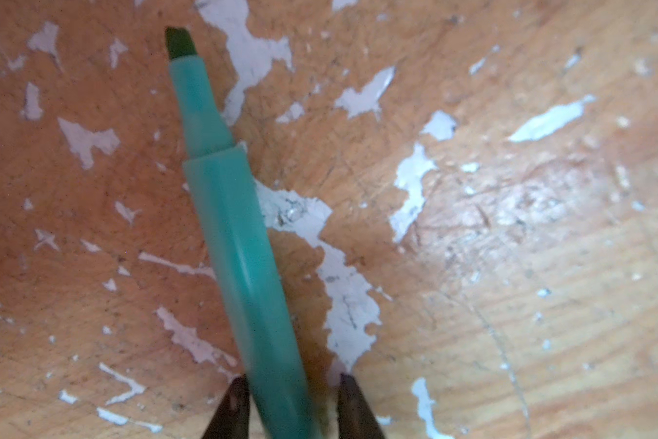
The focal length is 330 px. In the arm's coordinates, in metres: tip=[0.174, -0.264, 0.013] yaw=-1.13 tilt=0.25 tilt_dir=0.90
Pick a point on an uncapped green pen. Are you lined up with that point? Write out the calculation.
Uncapped green pen: at (248, 269)
Going straight down, the gripper lands at: (286, 396)
Error right in the image ≈ -0.008 m
Error up in the image ≈ 0.039 m
Image right, in the arm's axes = (cos(yaw), sin(yaw)) = (cos(-1.13), sin(-1.13)) = (0.427, -0.904)
Image up, in the arm's axes = (-sin(yaw), cos(yaw)) = (0.904, 0.427)
Move = error right × image right + error up × image up = -0.008 × (0.427, -0.904) + 0.039 × (0.904, 0.427) = (0.032, 0.024) m
Goal = tip + move = (0.174, -0.264) + (0.032, 0.024) = (0.206, -0.240) m
Length of the move = √(0.032² + 0.024²) = 0.040 m
Lined up (within 0.02 m)? 0.040 ≥ 0.02, so no
